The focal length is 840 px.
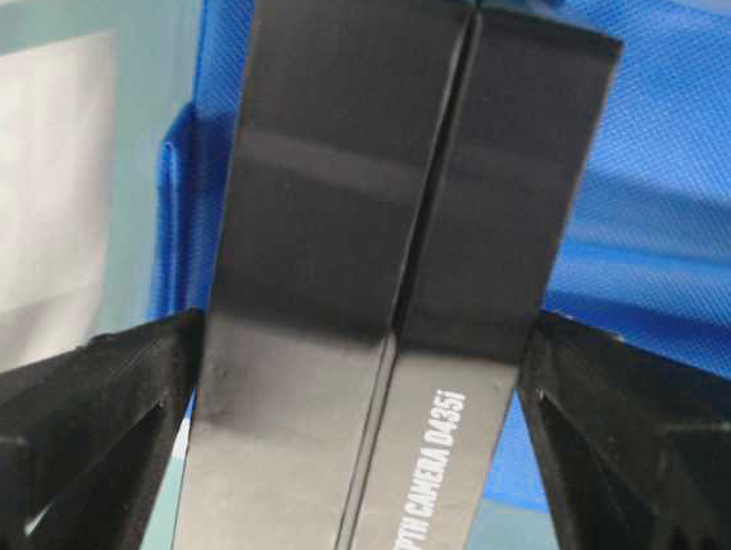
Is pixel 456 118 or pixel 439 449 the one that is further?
pixel 439 449

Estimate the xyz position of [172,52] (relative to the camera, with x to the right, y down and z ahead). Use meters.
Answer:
(-0.044, -0.051, 0.194)

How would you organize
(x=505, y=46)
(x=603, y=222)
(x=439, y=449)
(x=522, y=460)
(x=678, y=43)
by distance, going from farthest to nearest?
(x=522, y=460) > (x=603, y=222) > (x=678, y=43) > (x=439, y=449) > (x=505, y=46)

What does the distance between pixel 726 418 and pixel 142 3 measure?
0.142 m

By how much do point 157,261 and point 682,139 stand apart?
13.3cm

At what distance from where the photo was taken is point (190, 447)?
0.496 feet

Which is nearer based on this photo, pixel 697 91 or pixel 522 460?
pixel 697 91

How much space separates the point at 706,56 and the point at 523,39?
9.6 cm

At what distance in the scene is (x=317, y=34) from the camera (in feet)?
0.404

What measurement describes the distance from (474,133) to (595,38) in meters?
0.021

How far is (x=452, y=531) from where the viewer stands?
0.497 feet

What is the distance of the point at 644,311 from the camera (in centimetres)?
22.8

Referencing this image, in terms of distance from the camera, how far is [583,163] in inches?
5.00

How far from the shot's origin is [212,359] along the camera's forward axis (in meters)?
0.149

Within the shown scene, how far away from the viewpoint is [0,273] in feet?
0.485

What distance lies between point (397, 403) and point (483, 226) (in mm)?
34

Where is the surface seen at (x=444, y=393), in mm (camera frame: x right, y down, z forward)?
(13, 20, 142)

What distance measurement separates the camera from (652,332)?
0.230 meters

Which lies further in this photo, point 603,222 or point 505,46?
point 603,222

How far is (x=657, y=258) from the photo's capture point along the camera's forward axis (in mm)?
221

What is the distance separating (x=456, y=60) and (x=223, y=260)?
0.158 feet

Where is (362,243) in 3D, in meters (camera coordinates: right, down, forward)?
(0.000, -0.005, 0.133)

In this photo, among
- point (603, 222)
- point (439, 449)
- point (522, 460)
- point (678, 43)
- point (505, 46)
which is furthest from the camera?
point (522, 460)
